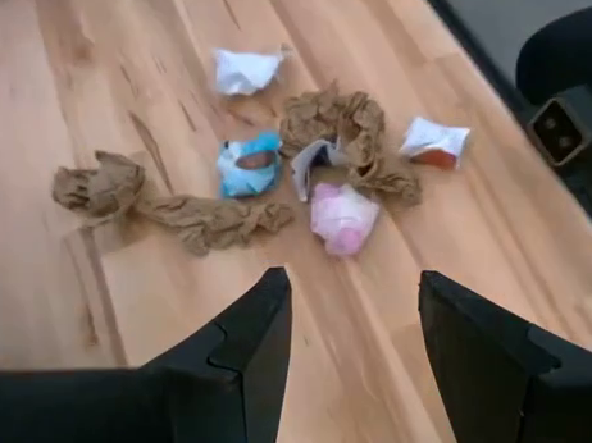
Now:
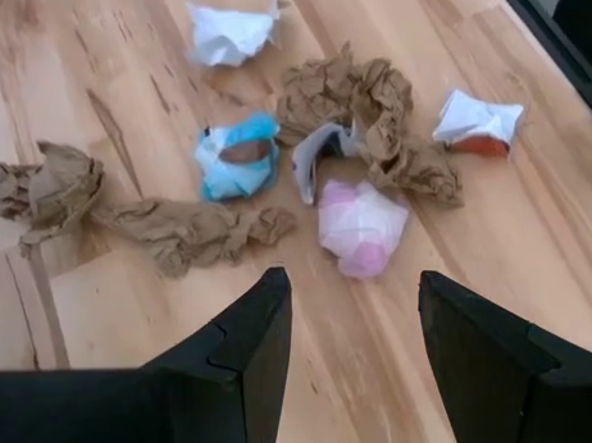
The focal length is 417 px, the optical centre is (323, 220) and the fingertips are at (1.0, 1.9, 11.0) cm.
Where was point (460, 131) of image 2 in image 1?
[420, 146]
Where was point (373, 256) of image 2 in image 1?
[351, 238]
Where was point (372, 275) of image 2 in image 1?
[350, 253]
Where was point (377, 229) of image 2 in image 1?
[354, 218]
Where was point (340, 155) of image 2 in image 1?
[328, 164]
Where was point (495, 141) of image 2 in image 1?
[445, 154]
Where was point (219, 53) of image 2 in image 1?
[236, 85]
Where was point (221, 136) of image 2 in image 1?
[237, 148]
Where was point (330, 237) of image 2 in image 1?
[319, 225]
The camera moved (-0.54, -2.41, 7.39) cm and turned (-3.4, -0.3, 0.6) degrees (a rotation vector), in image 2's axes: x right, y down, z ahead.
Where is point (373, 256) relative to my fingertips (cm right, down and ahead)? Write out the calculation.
Match in image 1: (351, 238)
Lens distortion: small
Without the rotation = (351, 238) rotated by (3.4, 0.3, -0.6) degrees = (353, 213)
Shift in y = 213 - 256 = -43 px
Pixels from centre = 213 - 220 = -7 px
Depth = (focal length * move down - pixels from centre * move ahead) / shift = (417 * (-2.41) - (-7) * 7.39) / (-43) = (-1004.97 - (-51.73)) / (-43) = -953.24 / (-43) = 22.2 cm
Right of the camera = (x - centre x) * depth / focal length = (373 - 323) * 22.2 / 417 = 2.7 cm
Down from the camera = (y - centre y) * depth / focal length = (256 - 220) * 22.2 / 417 = 1.9 cm
From the fingertips = (right, down, depth) - fingertips = (2.7, 1.9, 22.2) - (1.0, 1.9, 11.0) = (1.7, 0.0, 11.2) cm
If I closed now, would that point be between the fingertips? no
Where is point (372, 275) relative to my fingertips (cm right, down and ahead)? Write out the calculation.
Match in image 1: (350, 253)
Lens distortion: small
Without the rotation = (350, 253) rotated by (3.4, 0.3, -0.6) degrees = (352, 228)
Shift in y = 228 - 275 = -47 px
Pixels from centre = 228 - 220 = 8 px
Depth = (focal length * move down - pixels from centre * move ahead) / shift = (417 * (-2.41) - 8 * 7.39) / (-47) = (-1004.97 - 59.12) / (-47) = -1064.09 / (-47) = 22.6 cm
Right of the camera = (x - centre x) * depth / focal length = (372 - 323) * 22.6 / 417 = 2.7 cm
Down from the camera = (y - centre y) * depth / focal length = (275 - 220) * 22.6 / 417 = 3.0 cm
From the fingertips = (right, down, depth) - fingertips = (2.7, 3.0, 22.6) - (1.0, 1.9, 11.0) = (1.7, 1.1, 11.6) cm
If I closed now, would that point be between the fingertips? no
